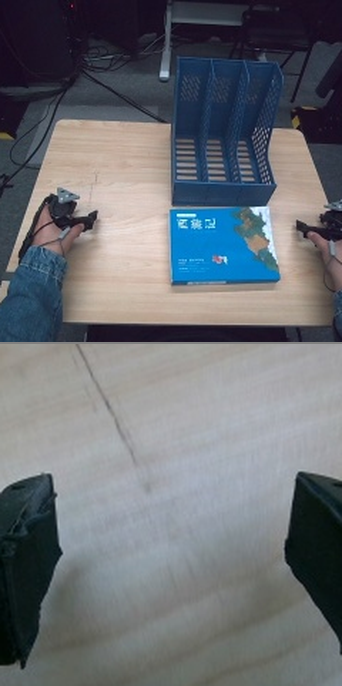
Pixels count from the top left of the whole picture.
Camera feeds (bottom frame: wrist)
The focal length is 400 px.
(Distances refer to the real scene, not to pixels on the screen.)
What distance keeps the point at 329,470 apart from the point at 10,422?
10.9cm

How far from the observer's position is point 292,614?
0.374ft

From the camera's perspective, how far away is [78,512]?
12.2cm

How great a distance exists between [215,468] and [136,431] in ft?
0.10

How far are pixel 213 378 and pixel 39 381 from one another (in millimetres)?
64

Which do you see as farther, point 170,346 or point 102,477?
point 170,346

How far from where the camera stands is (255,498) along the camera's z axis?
129mm

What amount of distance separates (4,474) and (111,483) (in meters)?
0.04

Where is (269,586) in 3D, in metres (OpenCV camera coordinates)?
(0.028, 0.021, 0.117)

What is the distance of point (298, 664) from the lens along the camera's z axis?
0.356ft

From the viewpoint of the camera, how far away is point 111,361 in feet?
0.49

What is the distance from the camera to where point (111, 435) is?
13.6 centimetres

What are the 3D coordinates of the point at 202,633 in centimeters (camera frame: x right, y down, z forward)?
(0.8, 3.2, 11.0)

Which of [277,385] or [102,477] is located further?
[277,385]

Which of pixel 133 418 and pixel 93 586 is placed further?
pixel 133 418

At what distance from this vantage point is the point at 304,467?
0.445ft

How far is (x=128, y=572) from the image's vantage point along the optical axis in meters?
0.12

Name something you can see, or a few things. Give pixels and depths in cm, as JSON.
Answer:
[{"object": "thin dark scratch", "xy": [113, 411], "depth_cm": 14.0}]
